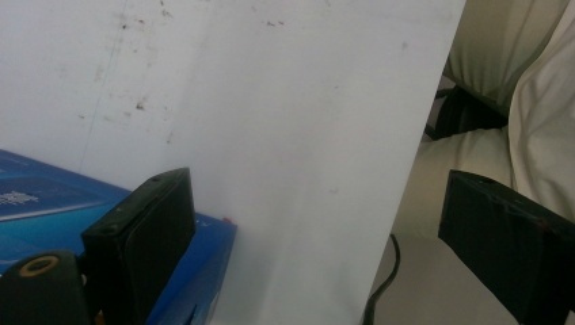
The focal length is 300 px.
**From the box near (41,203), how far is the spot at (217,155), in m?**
~0.136m

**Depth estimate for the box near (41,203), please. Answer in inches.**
~7.6in

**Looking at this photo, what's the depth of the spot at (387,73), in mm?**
~273mm

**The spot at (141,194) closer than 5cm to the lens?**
no

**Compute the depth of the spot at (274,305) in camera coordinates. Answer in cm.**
~28.8cm

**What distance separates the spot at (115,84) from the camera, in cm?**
~28.5cm

